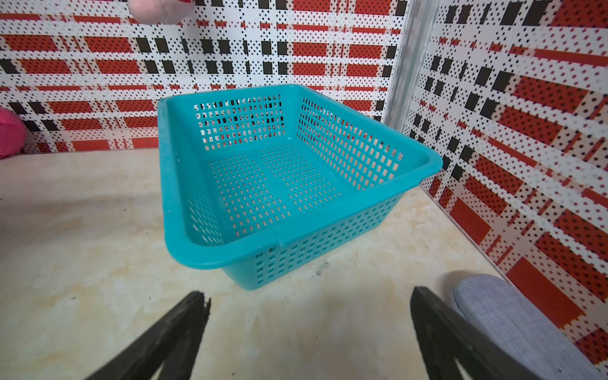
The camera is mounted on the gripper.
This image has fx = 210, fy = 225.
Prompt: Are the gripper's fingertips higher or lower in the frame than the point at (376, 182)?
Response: lower

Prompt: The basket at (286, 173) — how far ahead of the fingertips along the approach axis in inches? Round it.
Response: 11

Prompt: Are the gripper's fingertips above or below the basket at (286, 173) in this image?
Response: below

